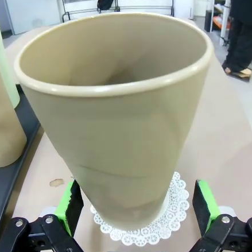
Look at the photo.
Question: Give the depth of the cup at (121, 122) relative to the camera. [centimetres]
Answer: 6.3 centimetres

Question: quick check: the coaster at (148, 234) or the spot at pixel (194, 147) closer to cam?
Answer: The coaster at (148, 234)

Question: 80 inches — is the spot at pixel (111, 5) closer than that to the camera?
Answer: Nope

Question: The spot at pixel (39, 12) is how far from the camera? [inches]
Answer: 134.4 inches

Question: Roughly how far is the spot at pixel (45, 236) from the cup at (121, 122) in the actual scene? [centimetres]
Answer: 7.1 centimetres

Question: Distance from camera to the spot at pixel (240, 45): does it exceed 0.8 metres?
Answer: Yep

